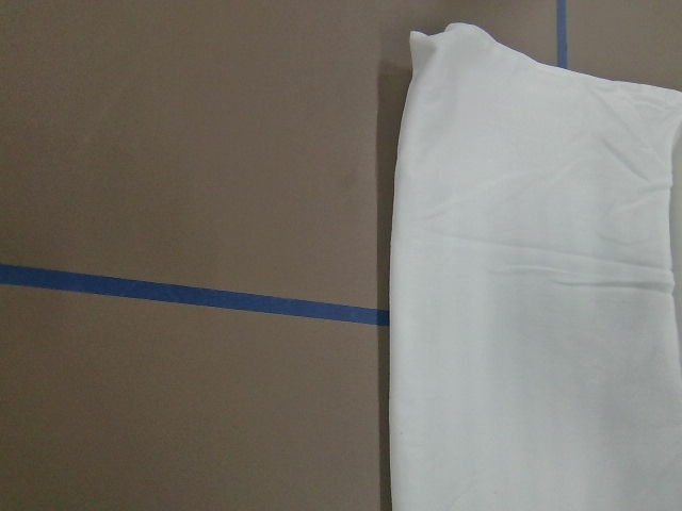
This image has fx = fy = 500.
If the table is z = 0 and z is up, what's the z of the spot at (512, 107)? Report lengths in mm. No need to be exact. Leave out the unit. 0
